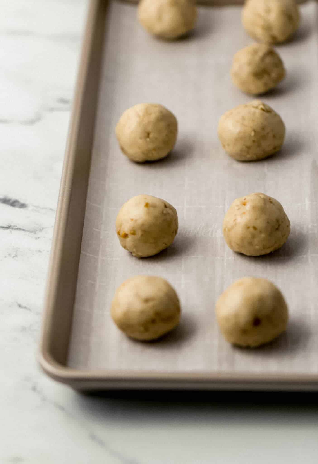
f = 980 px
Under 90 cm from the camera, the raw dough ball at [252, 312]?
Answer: yes
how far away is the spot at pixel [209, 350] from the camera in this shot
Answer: 52.3 cm
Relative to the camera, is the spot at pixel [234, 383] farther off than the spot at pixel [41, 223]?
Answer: no
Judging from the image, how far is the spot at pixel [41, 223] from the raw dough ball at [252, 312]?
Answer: 16.9 cm
